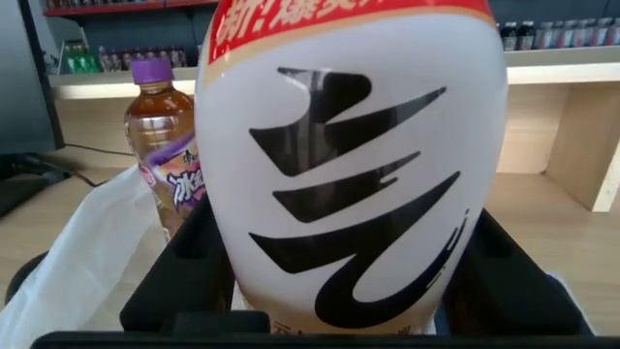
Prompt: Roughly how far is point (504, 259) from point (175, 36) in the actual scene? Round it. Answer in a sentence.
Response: The real-world distance between point (504, 259) and point (175, 36) is approximately 2.04m.

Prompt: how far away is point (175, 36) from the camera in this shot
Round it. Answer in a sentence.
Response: From the look of it, point (175, 36) is 1.78m from the camera.

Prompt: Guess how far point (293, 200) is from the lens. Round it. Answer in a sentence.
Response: In this image, the depth of point (293, 200) is roughly 0.06m.

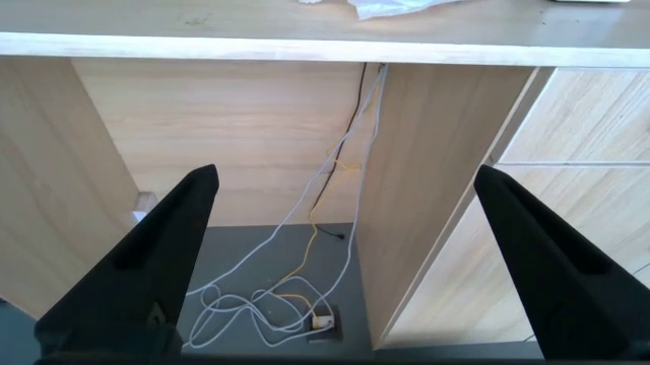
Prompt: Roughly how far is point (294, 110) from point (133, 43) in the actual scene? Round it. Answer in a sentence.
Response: The real-world distance between point (294, 110) and point (133, 43) is approximately 0.63m.

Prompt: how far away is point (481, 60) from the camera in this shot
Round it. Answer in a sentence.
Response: From the look of it, point (481, 60) is 0.32m from the camera.

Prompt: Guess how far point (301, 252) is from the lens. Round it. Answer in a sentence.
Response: In this image, the depth of point (301, 252) is roughly 1.19m.

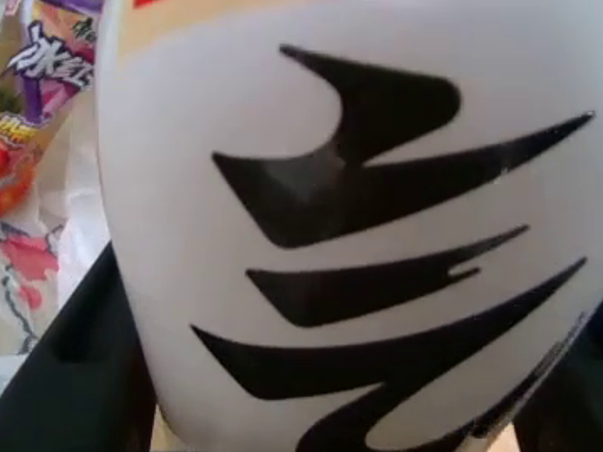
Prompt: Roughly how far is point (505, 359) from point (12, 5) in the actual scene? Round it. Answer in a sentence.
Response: The real-world distance between point (505, 359) and point (12, 5) is approximately 0.28m.

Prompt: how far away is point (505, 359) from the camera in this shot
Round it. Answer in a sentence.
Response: From the look of it, point (505, 359) is 0.07m from the camera.

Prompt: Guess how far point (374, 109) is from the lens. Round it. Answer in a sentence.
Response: In this image, the depth of point (374, 109) is roughly 0.05m.

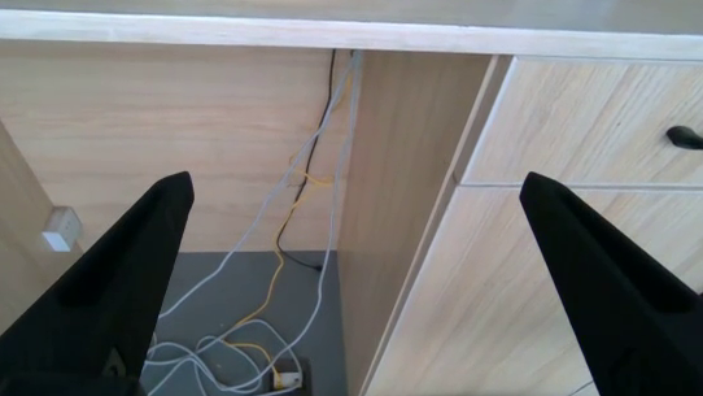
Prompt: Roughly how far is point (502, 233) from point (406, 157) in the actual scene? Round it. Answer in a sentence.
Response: The real-world distance between point (502, 233) and point (406, 157) is approximately 0.14m.

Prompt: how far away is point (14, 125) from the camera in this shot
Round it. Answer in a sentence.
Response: From the look of it, point (14, 125) is 0.86m from the camera.

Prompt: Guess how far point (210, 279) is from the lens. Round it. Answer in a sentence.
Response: In this image, the depth of point (210, 279) is roughly 1.16m.

